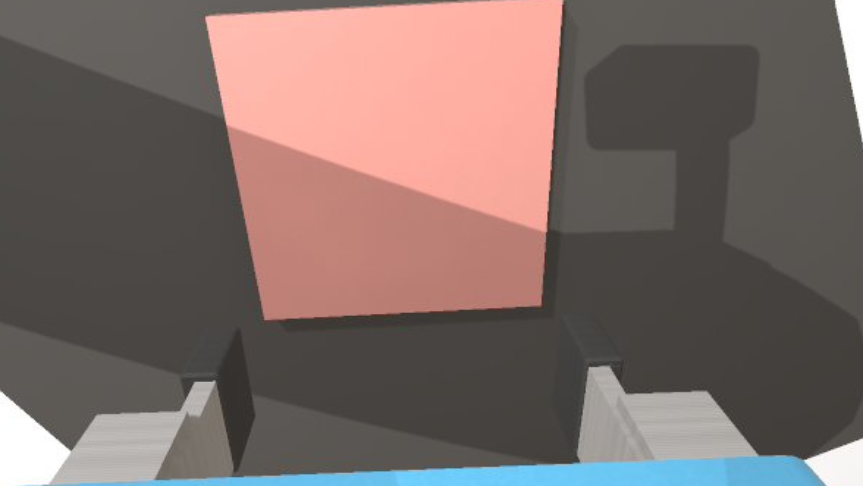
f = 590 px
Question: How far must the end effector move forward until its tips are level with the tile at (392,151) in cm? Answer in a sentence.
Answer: Along where the gripper points, the separation between its tips and the tile at (392,151) is 7.9 cm.

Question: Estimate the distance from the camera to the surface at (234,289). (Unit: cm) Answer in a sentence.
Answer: Along the camera's viewing axis, the surface at (234,289) is 21.0 cm out.

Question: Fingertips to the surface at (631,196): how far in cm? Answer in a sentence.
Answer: The distance separating the surface at (631,196) from the fingertips is 11.6 cm.

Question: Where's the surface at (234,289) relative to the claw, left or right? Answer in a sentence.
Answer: The surface at (234,289) is positioned to the gripper's left.

